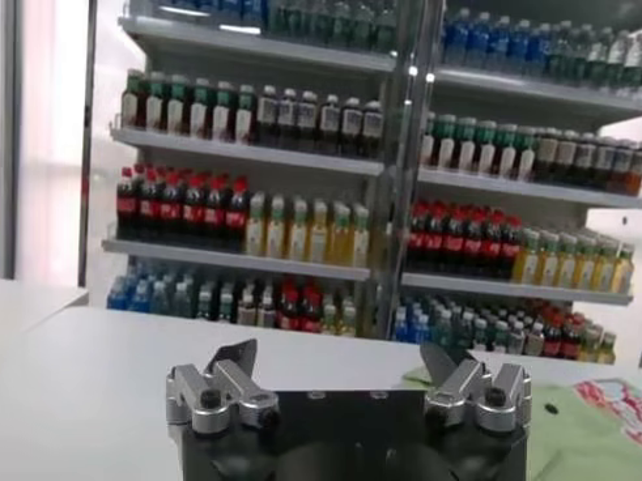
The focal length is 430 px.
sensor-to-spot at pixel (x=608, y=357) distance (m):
1.6
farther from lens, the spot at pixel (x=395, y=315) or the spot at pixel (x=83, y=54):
spot at pixel (x=83, y=54)
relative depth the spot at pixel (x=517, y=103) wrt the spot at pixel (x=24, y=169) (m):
-0.3
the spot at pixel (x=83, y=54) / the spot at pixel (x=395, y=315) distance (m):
1.8
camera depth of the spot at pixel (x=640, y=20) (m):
1.6
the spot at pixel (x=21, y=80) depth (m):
1.9
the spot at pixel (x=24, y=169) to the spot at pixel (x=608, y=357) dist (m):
2.6
